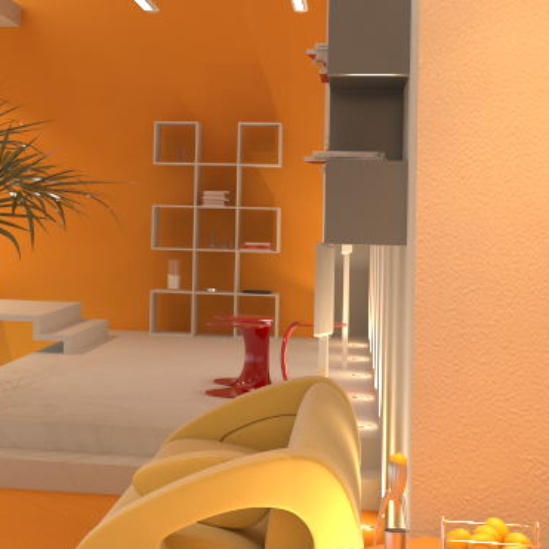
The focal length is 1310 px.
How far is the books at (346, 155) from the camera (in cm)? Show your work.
Opposite edges: (307, 157), (385, 157)
Actual size ≈ 25.9 cm
Apparent size = 385 − 307 = 78 px
Distance = focal length × actual size ÷ apparent size = 1310 × 25.9 ÷ 78 = 435.0 cm
